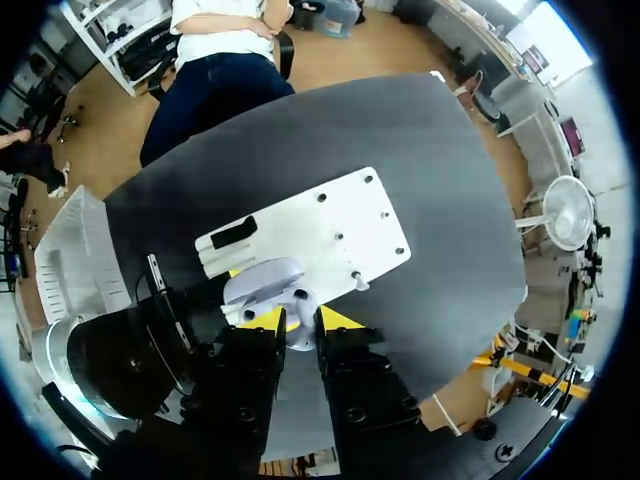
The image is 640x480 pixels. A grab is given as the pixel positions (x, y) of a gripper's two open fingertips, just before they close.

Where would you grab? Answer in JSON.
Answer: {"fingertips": [[344, 280], [369, 277]]}

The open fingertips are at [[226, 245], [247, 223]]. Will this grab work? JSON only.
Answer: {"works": false, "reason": "too_narrow"}

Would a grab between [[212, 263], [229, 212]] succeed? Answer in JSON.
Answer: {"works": true}

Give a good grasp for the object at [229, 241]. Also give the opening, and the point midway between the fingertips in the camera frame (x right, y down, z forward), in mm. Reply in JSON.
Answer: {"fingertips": [[231, 220], [242, 248]], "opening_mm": 43, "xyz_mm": [-99, 2, 283]}

